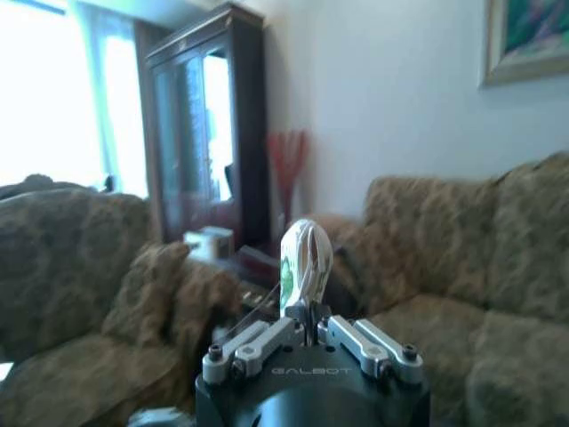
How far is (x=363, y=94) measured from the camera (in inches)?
90.25

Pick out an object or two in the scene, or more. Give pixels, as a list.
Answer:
- cup (306, 254)

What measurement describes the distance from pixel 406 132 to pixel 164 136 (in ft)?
9.333

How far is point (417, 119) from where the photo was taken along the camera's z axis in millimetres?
2056

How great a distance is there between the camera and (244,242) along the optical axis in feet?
9.096

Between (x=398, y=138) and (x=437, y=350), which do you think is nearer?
(x=437, y=350)

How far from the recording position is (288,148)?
267.7 centimetres

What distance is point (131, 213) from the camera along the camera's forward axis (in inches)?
68.04

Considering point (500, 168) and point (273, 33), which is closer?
point (500, 168)

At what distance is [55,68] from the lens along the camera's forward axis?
305.9cm

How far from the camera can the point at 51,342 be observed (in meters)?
1.383

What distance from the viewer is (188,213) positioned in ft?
11.132

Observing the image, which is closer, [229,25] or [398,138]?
[398,138]

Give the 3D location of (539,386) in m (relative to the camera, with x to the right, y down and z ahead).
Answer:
(0.885, 0.441, 1.005)

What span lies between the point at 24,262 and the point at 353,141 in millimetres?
2156

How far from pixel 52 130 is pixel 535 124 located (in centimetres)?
419.4

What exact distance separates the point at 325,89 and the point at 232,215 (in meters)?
1.222

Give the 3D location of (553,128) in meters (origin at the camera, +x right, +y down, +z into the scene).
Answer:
(1.497, -0.379, 1.610)
